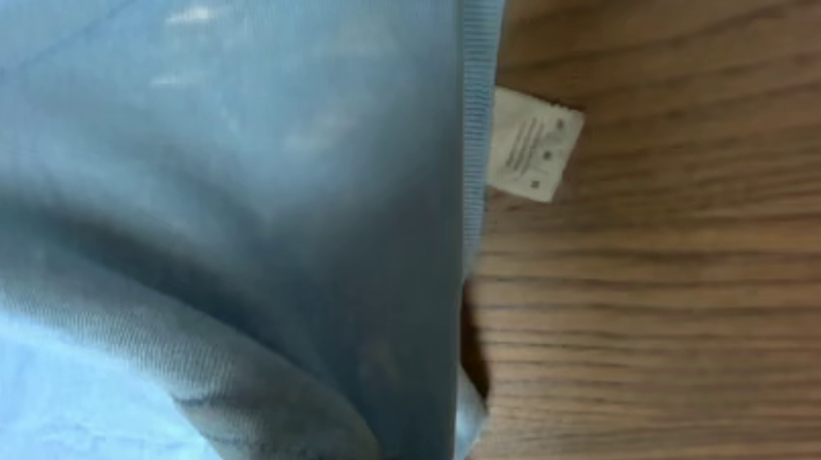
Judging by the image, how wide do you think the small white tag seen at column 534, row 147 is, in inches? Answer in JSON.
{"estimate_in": 0.8}

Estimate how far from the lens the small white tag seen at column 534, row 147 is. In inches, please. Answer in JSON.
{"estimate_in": 6.9}

